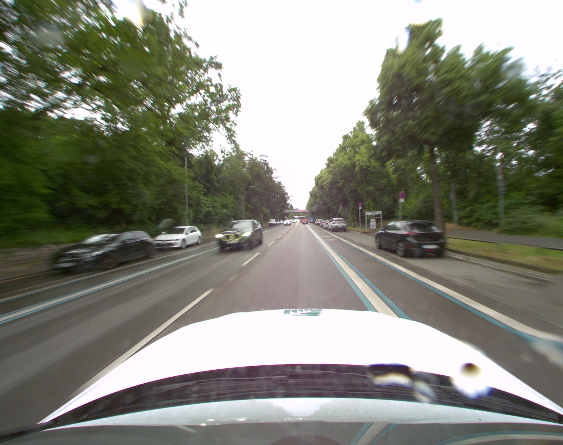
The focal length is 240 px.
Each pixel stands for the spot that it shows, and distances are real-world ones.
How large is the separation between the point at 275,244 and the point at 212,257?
4761 millimetres

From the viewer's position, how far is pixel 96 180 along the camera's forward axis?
1567cm

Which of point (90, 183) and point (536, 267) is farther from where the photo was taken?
point (90, 183)

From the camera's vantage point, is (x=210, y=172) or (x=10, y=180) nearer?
(x=10, y=180)

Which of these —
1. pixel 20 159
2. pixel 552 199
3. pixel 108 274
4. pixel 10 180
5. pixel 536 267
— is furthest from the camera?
pixel 552 199

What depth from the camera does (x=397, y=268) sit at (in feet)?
22.5

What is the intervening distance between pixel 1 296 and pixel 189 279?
14.2ft

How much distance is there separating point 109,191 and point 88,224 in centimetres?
338

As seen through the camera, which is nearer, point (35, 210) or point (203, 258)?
point (203, 258)

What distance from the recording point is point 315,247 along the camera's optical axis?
12.7 meters

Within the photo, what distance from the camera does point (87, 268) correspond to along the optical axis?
9169 mm

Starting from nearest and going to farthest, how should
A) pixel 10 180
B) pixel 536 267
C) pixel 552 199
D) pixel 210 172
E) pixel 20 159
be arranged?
pixel 536 267 → pixel 10 180 → pixel 20 159 → pixel 552 199 → pixel 210 172

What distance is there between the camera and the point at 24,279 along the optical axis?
8.57 m

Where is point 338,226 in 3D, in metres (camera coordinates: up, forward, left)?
(-0.51, 28.13, -6.93)

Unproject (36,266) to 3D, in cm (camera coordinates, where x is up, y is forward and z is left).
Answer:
(-179, 1088, 1012)

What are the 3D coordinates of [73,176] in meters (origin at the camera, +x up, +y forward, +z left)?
(2.87, 16.17, 13.03)

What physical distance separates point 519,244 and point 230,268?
432 inches

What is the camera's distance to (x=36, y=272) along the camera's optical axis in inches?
371

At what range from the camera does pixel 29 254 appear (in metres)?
11.3

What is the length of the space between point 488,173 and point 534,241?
1260 centimetres

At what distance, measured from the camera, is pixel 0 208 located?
10238mm

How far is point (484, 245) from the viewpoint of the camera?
883 cm

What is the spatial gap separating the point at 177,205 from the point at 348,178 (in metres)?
17.0
